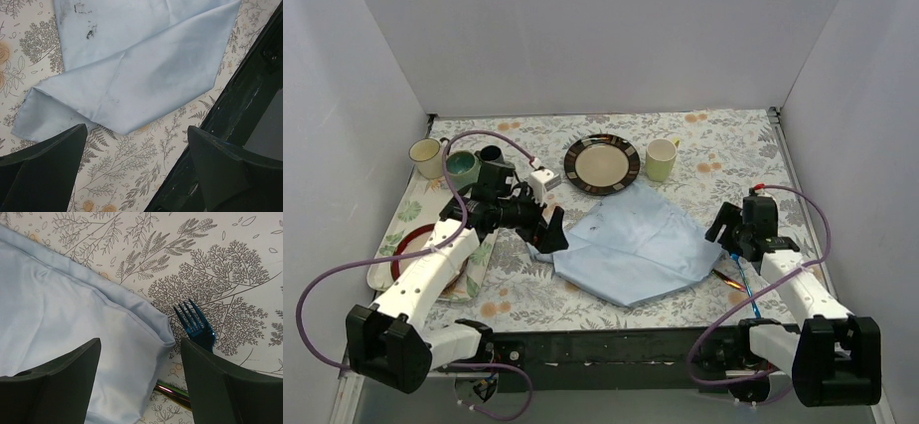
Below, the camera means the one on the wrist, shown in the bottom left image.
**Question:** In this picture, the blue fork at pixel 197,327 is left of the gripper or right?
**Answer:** right

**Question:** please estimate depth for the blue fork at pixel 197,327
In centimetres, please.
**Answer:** 17.3

